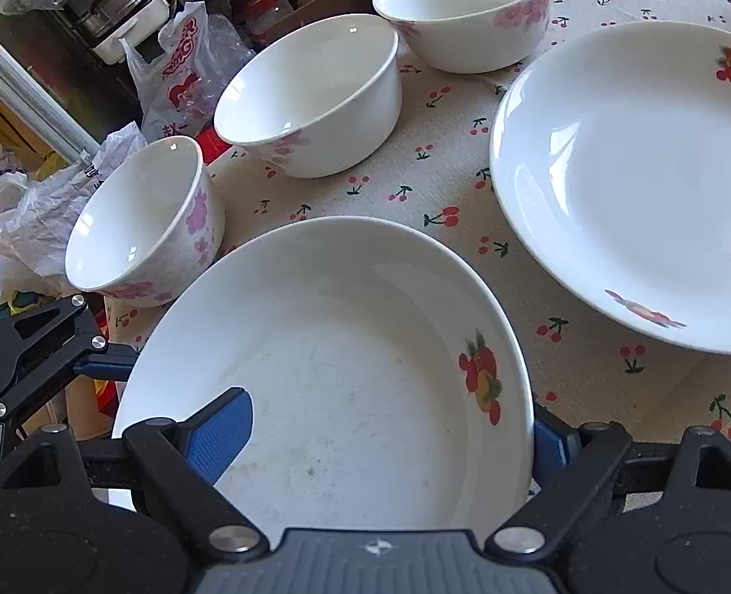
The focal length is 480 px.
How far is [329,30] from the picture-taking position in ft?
0.86

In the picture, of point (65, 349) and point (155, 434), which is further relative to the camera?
point (65, 349)

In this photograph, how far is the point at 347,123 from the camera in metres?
0.22

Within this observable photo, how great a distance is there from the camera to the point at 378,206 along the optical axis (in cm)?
24.2

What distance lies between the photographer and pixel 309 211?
0.858 feet

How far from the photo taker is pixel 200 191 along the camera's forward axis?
236 mm

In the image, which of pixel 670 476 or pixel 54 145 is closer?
pixel 670 476

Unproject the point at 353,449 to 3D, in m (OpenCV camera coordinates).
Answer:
(-0.004, 0.051, 0.158)

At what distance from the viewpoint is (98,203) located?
10.92 inches

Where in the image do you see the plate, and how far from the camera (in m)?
(343, 361), 0.175 m

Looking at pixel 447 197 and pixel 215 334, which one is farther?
pixel 447 197

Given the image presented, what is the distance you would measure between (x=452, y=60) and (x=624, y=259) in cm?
14.4

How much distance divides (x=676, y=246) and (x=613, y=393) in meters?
0.07

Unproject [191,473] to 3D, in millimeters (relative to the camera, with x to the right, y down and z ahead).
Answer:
(-29, 29, 73)

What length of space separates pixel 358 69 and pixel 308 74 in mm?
34

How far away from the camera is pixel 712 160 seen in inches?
6.93

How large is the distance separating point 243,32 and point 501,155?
1379mm

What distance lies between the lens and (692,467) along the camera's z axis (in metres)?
0.07
